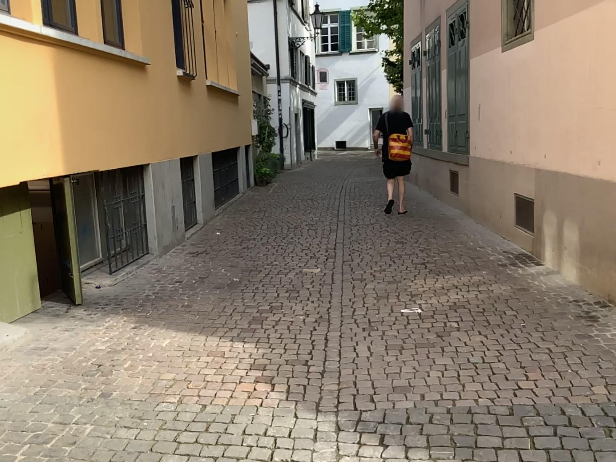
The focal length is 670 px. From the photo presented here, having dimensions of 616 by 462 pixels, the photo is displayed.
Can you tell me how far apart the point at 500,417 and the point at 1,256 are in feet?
10.4

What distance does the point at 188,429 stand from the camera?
3224mm

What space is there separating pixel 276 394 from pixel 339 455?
0.76 meters

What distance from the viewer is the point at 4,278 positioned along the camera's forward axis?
4.37 m

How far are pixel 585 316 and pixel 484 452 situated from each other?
2.23 metres

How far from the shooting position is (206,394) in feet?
12.0

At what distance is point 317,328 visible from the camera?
4832 mm

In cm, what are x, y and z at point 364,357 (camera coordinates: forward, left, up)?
(422, -36, -80)

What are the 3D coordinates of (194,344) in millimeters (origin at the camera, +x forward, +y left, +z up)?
(4495, 763, -762)

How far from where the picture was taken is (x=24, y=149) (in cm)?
455

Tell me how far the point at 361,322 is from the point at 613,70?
2555 millimetres

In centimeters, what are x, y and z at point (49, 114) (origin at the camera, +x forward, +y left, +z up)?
(473, 182, 82)

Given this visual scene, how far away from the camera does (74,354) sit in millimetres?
4219

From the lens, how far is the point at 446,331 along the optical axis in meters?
4.62

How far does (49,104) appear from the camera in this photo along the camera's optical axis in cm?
473

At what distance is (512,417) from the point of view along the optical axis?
3257mm
